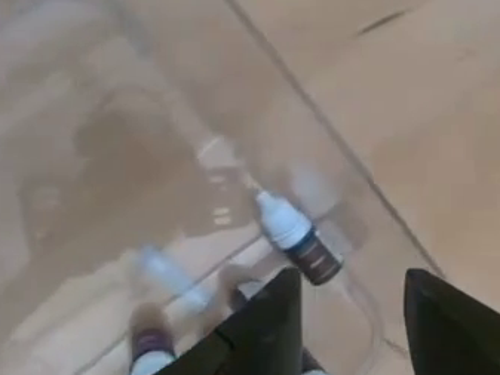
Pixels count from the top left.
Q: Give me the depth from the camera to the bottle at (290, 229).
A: The depth is 8.1 in.
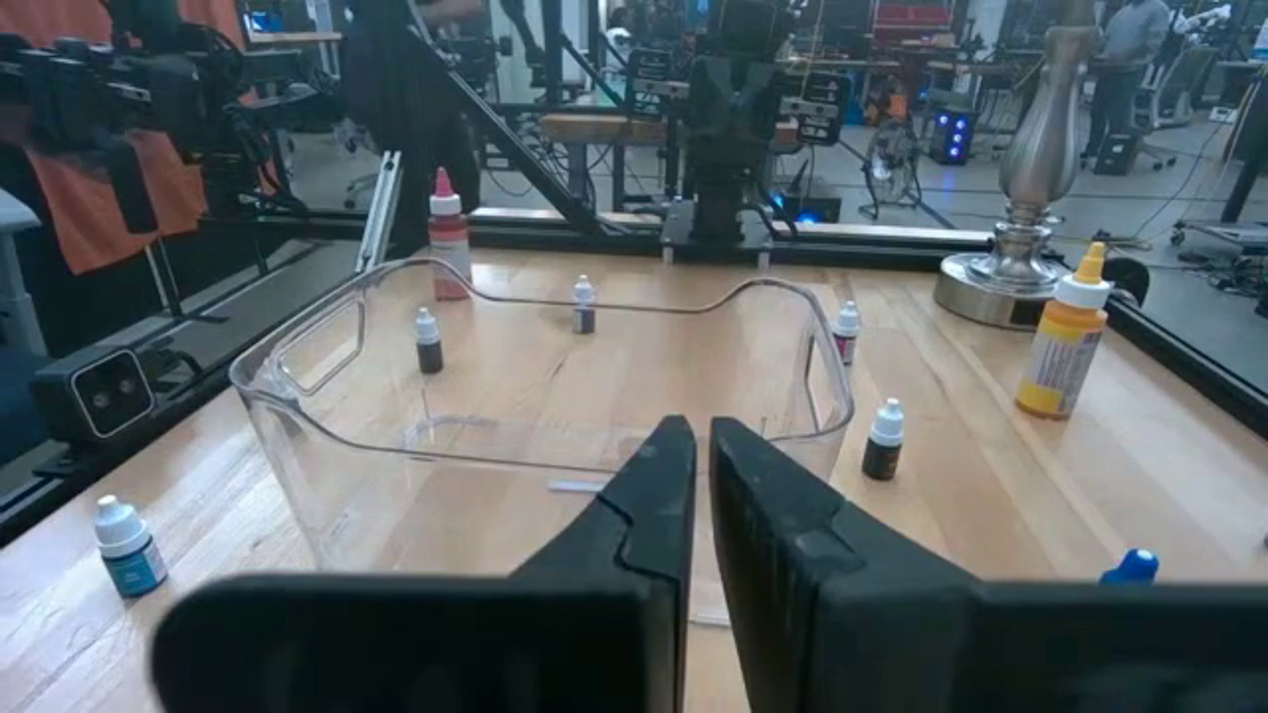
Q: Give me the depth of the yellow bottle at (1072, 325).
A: The depth is 16.1 in.
